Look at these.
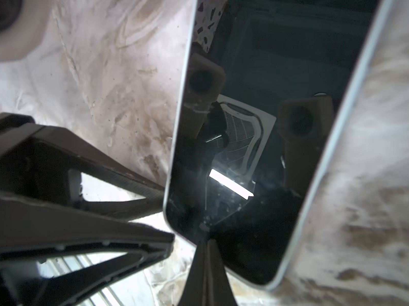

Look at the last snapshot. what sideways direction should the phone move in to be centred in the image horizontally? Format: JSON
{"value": "left"}

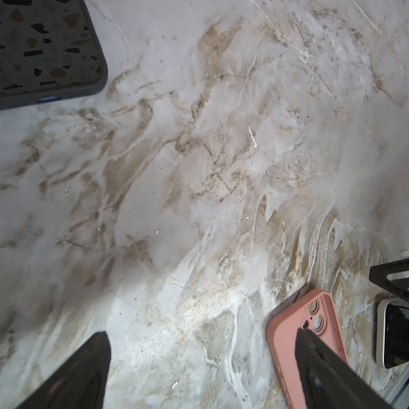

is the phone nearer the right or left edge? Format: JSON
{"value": "left"}

